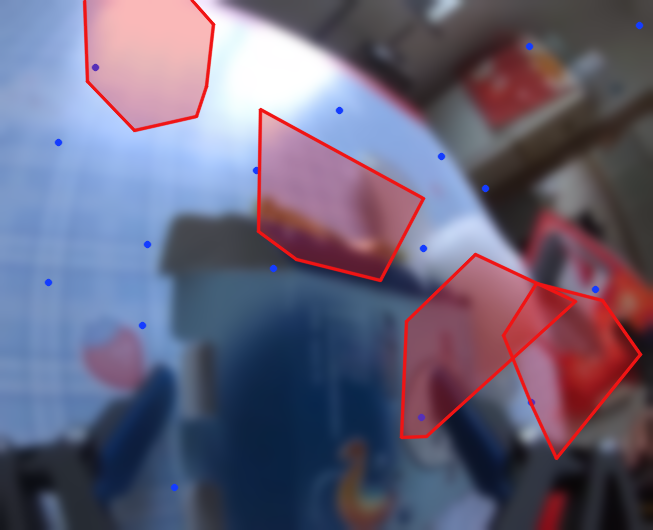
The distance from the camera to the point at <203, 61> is 0.221 meters.
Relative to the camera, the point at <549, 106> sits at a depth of 1.122 meters.
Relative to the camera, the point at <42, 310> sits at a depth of 0.088 meters.
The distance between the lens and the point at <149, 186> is 0.145 meters.
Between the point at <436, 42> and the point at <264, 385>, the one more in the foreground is the point at <264, 385>.
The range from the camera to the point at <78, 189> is 0.116 meters.
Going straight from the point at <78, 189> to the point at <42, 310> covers 0.061 meters.
